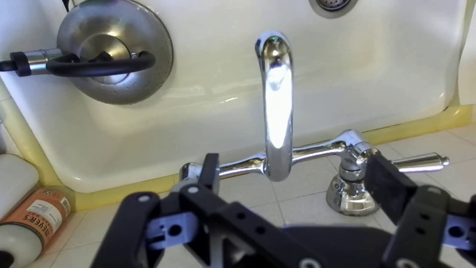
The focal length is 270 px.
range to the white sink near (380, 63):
23.3 inches
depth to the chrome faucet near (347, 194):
14.4 inches
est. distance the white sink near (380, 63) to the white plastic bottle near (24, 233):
27.3 inches
